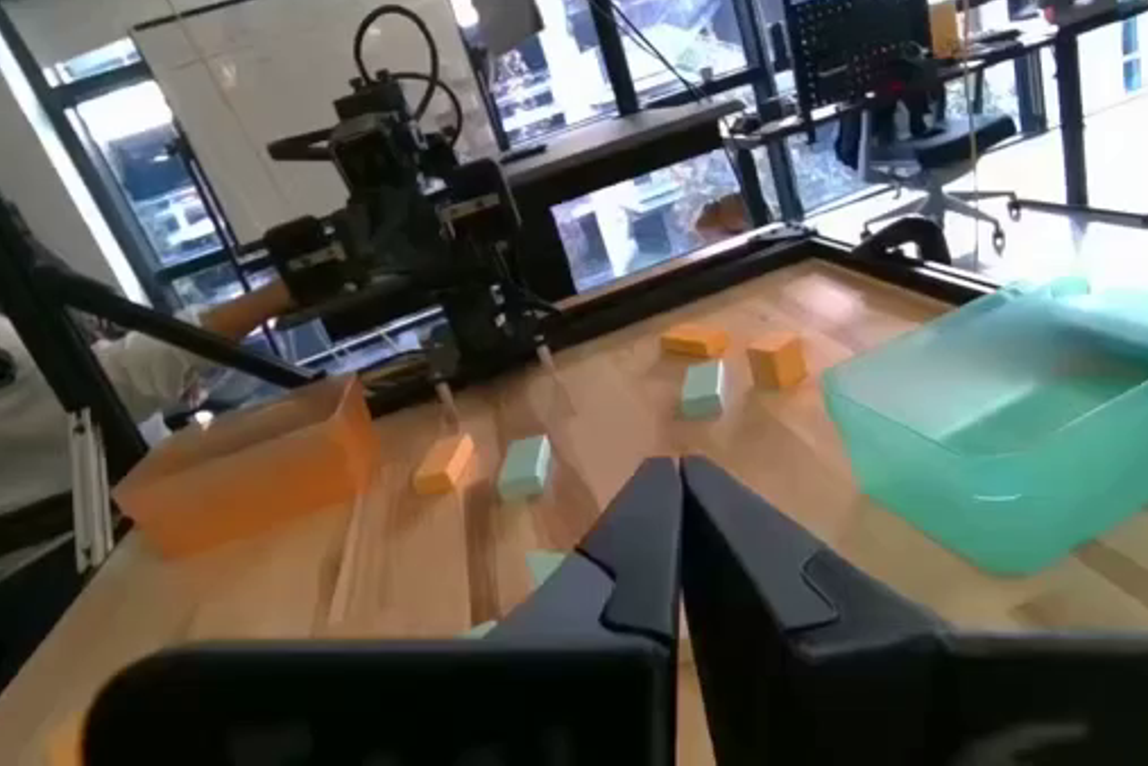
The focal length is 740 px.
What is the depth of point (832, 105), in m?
2.40
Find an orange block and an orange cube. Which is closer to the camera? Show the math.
Orange block: pixel (775, 354), depth ~ 53.1 cm
Orange cube: pixel (691, 338), depth ~ 64.1 cm
Depths: 53.1 < 64.1
Closer: orange block
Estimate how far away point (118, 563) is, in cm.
60.1
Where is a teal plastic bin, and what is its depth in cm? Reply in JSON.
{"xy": [1033, 415], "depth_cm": 41.3}
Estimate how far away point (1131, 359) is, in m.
0.41
